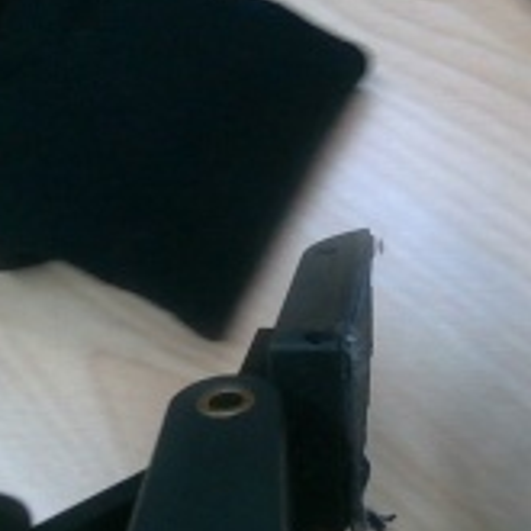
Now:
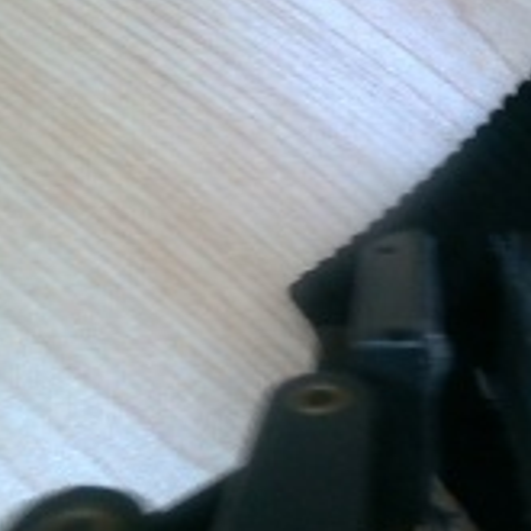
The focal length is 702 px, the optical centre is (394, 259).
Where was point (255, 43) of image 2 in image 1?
out of view
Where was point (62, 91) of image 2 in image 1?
out of view
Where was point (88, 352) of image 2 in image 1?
out of view
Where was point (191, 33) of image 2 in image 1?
out of view
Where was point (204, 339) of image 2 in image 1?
out of view
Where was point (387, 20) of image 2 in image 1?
out of view
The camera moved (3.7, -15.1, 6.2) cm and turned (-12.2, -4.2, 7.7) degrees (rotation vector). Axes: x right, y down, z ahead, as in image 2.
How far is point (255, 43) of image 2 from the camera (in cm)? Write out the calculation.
Same point in image 1: out of view, so can't triangulate
Depth ≈ 13.3 cm
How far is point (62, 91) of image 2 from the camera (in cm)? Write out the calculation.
Same point in image 1: out of view, so can't triangulate
Depth ≈ 13.4 cm
